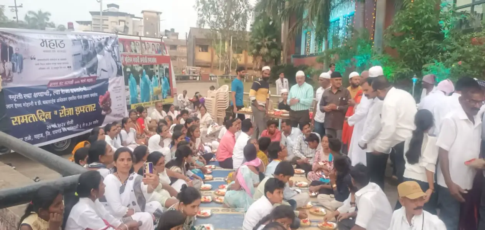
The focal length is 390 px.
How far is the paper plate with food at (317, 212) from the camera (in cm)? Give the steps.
Edge pixels: (309, 210), (326, 211)
Actual span ≈ 21.1 cm
Apparent span = sqrt((326 - 309)^2 + (211 - 210)^2) = 17 px
Depth = focal length * actual span / apparent span = 390 * 21.1 / 17 = 484.1 cm
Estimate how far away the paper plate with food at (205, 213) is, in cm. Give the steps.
Edge pixels: (196, 214), (211, 214)
Actual span ≈ 17.7 cm
Apparent span = 211 - 196 = 15 px
Depth = focal length * actual span / apparent span = 390 * 17.7 / 15 = 460.2 cm
